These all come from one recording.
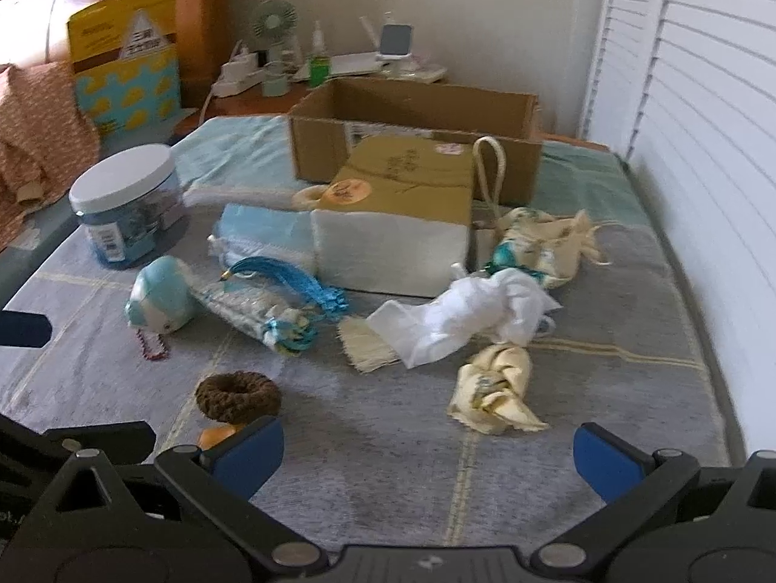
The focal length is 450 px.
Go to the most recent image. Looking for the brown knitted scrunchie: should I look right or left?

left

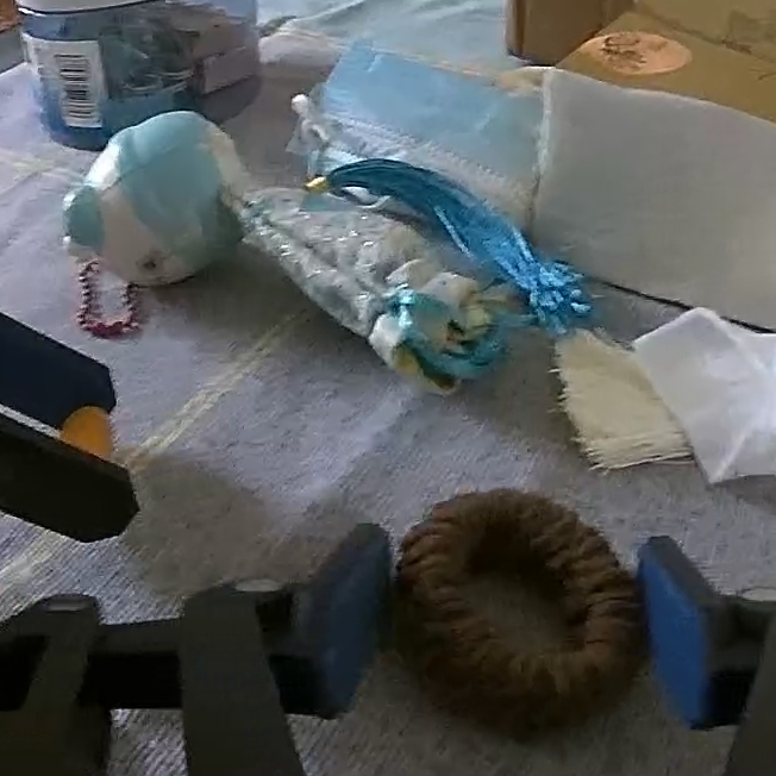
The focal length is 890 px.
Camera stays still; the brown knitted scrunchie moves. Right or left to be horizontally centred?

left

